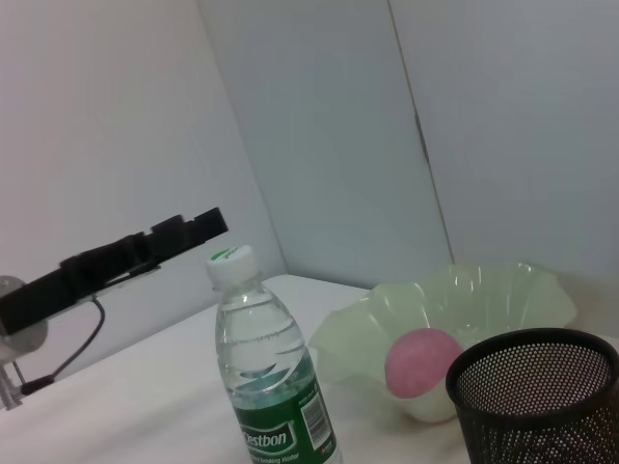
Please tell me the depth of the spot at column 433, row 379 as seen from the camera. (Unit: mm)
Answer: 448
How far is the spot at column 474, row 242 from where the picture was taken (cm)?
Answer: 60.2
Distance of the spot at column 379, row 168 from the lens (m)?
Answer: 0.678
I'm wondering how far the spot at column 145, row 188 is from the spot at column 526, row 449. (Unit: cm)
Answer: 67.5
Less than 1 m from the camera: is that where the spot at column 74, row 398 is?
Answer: Yes.
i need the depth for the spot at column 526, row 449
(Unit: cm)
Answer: 28.0
